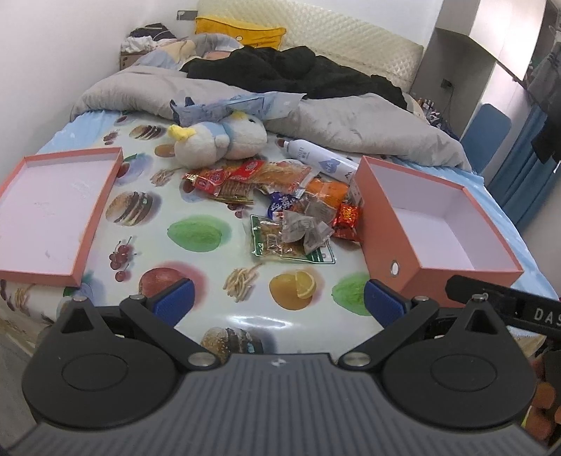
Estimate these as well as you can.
point x=100, y=194 depth from viewpoint:
15.1 in
viewer distance to point x=465, y=208:
22.5 in
point x=308, y=11 camera distance:
58.8 in
